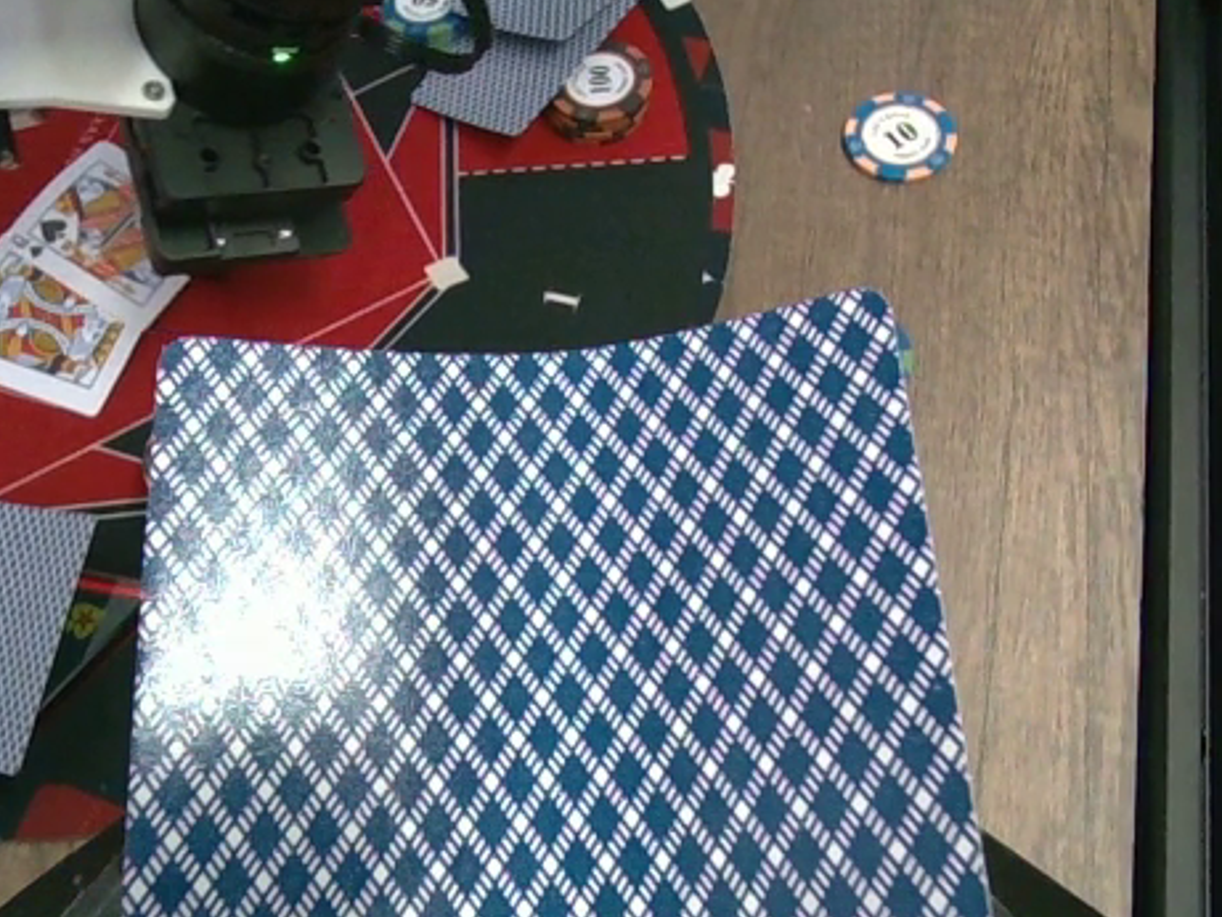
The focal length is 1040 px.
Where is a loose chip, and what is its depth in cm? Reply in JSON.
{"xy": [899, 136], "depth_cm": 38.3}
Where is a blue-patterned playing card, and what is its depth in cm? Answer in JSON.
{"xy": [547, 727], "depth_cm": 7.3}
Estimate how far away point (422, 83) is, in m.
0.419
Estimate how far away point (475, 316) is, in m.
0.377
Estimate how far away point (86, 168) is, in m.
0.430
